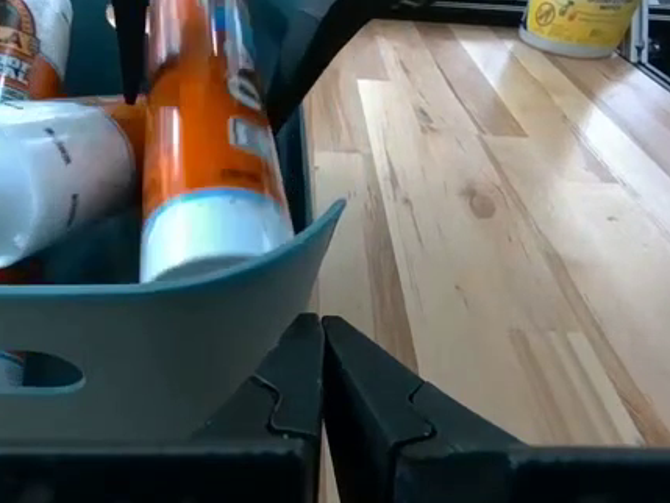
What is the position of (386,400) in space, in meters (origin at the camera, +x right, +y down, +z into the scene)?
(0.007, 0.020, 0.069)

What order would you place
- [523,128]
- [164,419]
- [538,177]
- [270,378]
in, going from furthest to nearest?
[523,128] > [538,177] > [164,419] > [270,378]

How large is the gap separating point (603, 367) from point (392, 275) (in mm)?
112

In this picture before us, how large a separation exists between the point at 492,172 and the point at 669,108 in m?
0.262

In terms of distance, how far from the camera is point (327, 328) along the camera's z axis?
9.8cm

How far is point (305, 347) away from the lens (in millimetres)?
87

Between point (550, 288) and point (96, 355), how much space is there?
0.852 ft

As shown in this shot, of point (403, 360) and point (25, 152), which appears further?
point (403, 360)

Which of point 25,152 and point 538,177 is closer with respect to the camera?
point 25,152

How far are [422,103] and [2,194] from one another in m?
0.408

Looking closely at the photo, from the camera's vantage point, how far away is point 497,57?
2.012ft

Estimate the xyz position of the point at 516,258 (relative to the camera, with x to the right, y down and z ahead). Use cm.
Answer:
(10.9, 0.4, 32.0)

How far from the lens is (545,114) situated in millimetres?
493

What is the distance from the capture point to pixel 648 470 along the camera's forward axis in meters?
0.037

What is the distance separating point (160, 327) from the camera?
0.107m

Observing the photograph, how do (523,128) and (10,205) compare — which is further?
(523,128)

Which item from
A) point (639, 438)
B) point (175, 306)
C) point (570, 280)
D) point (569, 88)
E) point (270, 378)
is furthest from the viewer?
point (569, 88)

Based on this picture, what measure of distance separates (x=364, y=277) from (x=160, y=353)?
18.6cm

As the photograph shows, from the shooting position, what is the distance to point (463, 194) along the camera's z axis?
37.0 centimetres

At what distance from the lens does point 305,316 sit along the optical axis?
0.105 m

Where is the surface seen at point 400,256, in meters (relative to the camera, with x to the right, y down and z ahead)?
(0.038, 0.003, 0.308)

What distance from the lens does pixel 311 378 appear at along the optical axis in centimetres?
7.5

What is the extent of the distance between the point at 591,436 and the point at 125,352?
0.663ft
